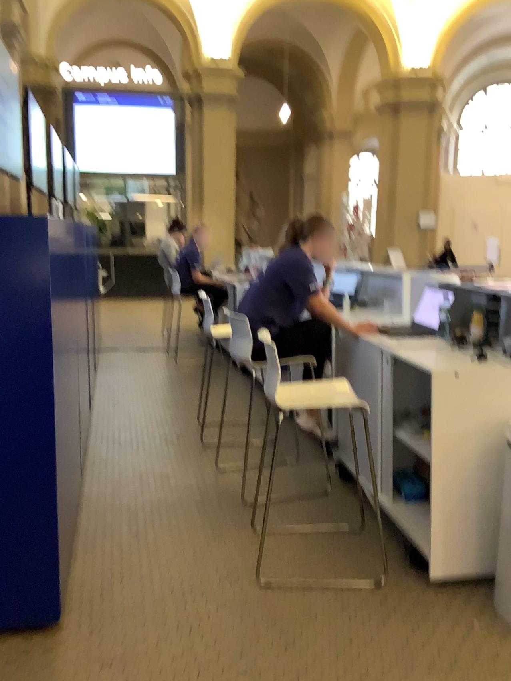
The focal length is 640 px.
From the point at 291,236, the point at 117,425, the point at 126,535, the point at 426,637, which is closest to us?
the point at 426,637

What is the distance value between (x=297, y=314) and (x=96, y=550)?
1.51 meters

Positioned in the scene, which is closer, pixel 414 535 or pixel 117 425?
pixel 414 535

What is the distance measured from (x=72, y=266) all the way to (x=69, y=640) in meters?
1.32

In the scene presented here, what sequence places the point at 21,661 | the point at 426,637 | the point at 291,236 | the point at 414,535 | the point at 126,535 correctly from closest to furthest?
1. the point at 21,661
2. the point at 426,637
3. the point at 414,535
4. the point at 126,535
5. the point at 291,236

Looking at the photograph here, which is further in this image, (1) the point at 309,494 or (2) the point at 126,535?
(1) the point at 309,494

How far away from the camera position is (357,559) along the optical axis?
283 centimetres

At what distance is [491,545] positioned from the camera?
266cm

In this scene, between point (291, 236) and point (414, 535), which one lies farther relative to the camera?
point (291, 236)

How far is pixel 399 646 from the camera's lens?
2.25m

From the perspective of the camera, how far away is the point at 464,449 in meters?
2.56

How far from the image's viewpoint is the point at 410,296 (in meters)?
4.14

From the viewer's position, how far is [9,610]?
2.22 m

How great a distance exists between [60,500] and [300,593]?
1.32 m

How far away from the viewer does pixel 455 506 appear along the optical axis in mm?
2570

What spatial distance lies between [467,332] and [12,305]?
2277mm

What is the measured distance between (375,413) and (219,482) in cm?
103

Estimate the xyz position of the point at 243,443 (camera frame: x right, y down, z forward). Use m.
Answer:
(-0.08, 0.70, 4.38)

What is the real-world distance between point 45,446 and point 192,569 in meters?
0.92

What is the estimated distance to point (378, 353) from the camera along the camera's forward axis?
318 cm

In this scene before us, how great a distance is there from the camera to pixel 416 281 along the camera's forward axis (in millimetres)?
4136

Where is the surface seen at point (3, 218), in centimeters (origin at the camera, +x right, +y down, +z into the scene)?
(-85, -41, 215)

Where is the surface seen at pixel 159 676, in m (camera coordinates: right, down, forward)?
(-0.31, 1.10, 2.07)
